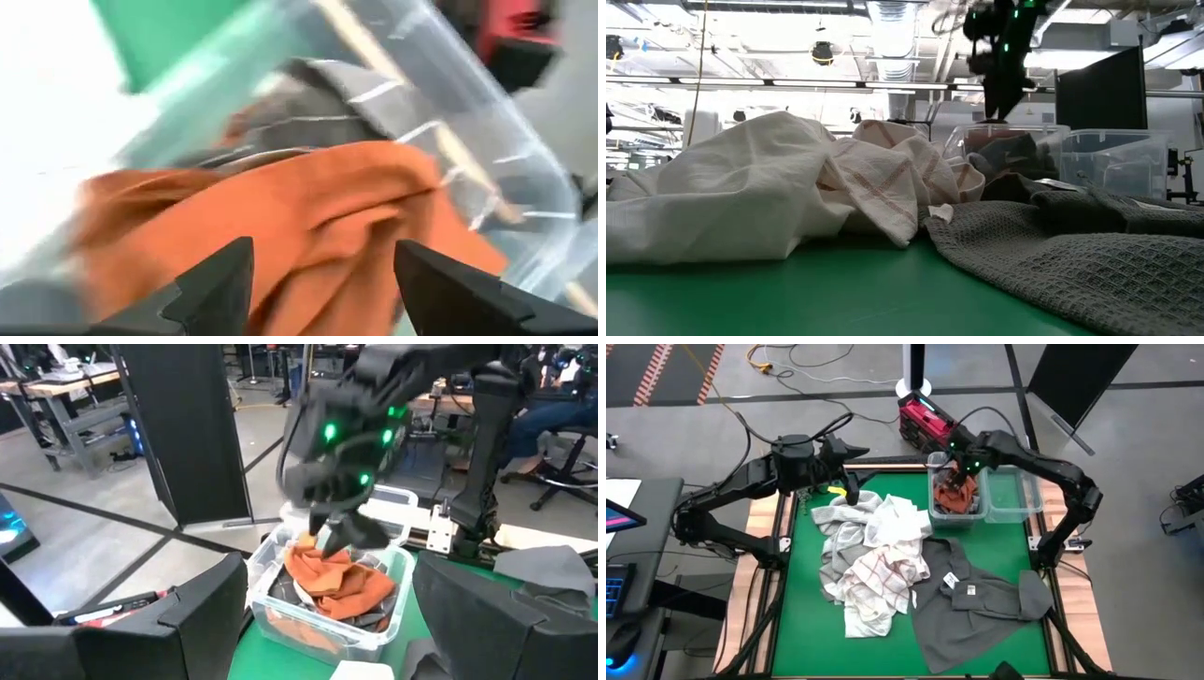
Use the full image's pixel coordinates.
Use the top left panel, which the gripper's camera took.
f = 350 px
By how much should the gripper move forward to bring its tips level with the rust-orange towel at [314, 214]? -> 6.6 cm from the fingertips.
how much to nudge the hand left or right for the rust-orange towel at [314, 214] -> It's 0.2 cm left.
